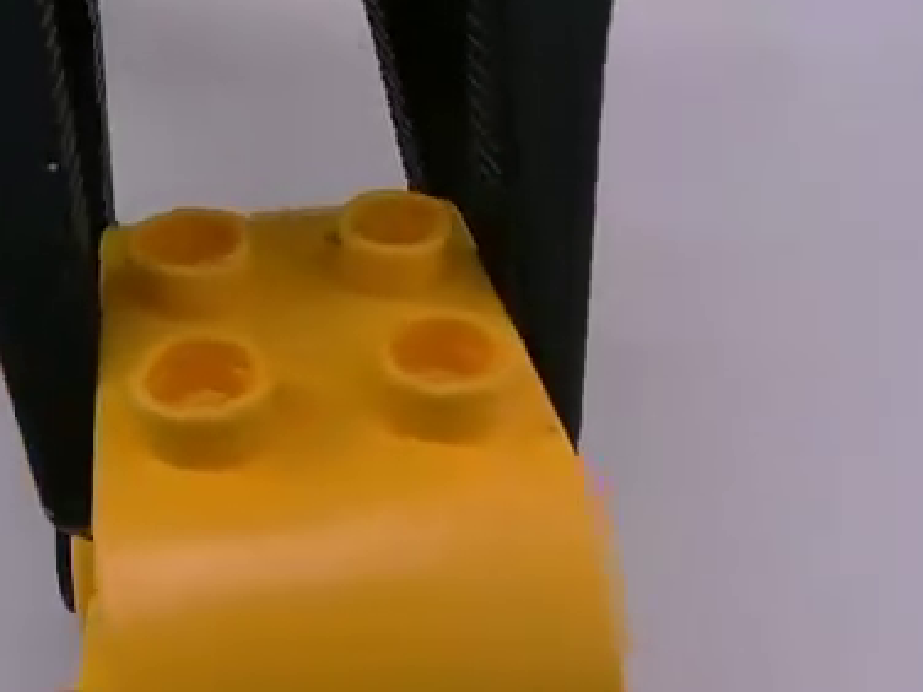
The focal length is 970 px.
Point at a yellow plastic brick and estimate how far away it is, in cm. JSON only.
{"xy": [354, 570], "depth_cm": 6.3}
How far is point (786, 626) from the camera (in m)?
0.130
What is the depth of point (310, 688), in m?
0.062
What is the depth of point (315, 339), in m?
0.078
